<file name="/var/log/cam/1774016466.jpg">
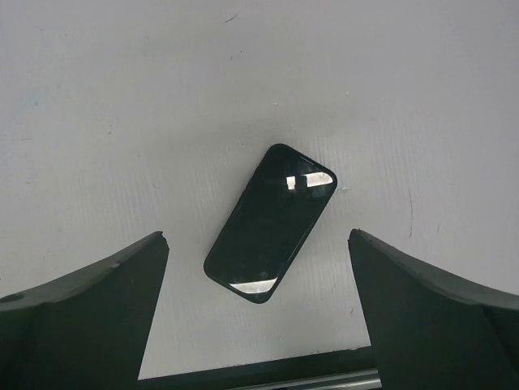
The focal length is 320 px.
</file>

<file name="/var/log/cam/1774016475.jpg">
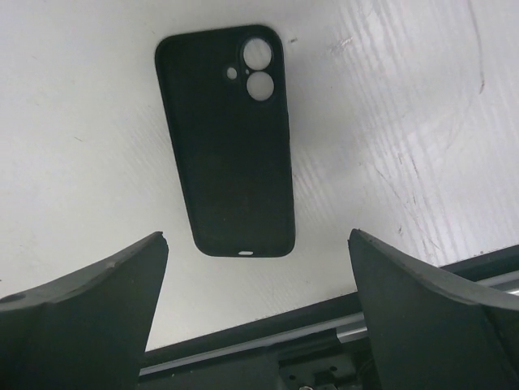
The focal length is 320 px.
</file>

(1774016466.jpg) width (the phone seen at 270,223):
0.077 m
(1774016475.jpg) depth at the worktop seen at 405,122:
0.185 m
